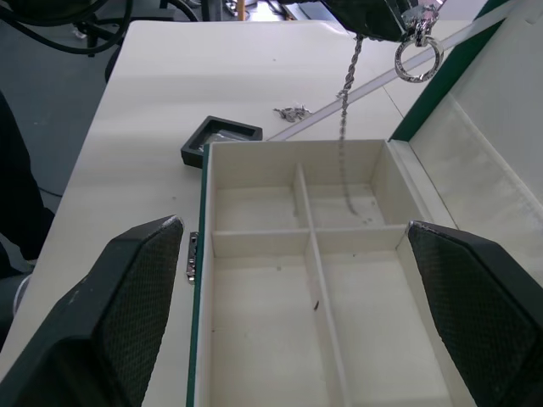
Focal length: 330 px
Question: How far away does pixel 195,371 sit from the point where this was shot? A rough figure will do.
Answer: Approximately 7 inches.

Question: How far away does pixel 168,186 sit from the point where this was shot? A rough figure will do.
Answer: Approximately 13 inches.

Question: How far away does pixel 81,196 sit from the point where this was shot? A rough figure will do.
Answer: Approximately 13 inches.

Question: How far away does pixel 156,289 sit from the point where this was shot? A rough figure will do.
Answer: Approximately 3 inches.

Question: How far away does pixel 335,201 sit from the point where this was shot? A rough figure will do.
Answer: Approximately 12 inches.

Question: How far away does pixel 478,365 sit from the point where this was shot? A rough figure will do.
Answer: Approximately 3 inches.

